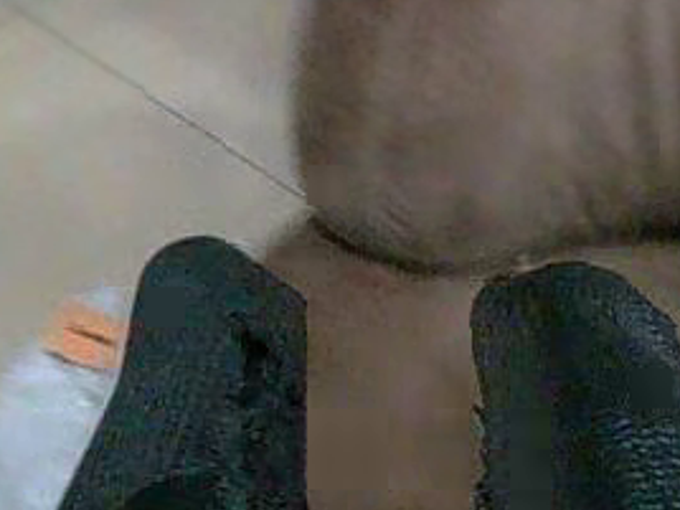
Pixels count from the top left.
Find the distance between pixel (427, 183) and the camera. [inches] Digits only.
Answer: 23.9
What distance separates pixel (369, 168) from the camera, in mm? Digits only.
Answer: 600
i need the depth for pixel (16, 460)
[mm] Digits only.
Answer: 584
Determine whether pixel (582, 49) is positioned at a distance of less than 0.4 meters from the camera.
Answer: No.
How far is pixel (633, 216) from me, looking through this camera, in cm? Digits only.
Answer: 67.8
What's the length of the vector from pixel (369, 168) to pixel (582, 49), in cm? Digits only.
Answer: 13.8
